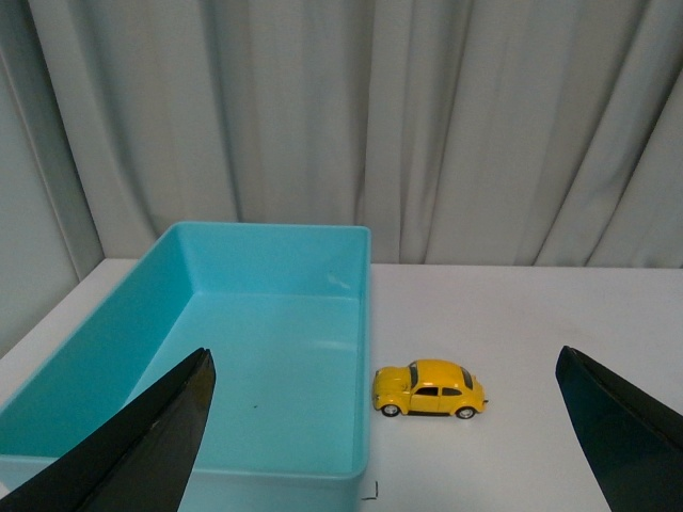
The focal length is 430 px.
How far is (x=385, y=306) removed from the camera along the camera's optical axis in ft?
1.792

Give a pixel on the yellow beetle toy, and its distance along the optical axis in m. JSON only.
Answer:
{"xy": [429, 389], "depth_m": 0.380}

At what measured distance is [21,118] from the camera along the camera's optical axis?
474mm

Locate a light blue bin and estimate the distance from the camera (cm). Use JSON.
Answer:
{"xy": [365, 353], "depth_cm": 33.1}

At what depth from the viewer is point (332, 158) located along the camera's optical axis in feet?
1.753

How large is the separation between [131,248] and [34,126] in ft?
0.660

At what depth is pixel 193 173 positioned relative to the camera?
54.1cm

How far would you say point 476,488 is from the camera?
34.0cm

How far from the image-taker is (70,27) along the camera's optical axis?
17.64 inches

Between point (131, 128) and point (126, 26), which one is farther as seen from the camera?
point (131, 128)

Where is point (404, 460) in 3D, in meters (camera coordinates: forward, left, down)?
(0.359, -0.054, 0.168)

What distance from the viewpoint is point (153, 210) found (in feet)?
1.964

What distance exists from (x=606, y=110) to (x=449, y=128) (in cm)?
17.9

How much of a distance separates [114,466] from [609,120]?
1.921 feet

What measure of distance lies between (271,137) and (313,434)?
0.340m

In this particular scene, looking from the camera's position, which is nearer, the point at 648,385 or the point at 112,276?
the point at 648,385

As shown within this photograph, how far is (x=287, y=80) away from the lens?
0.477 meters

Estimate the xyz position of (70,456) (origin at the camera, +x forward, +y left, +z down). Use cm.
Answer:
(6.5, 4.2, 3.0)

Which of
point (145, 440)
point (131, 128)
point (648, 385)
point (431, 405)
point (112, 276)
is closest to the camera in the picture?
point (145, 440)
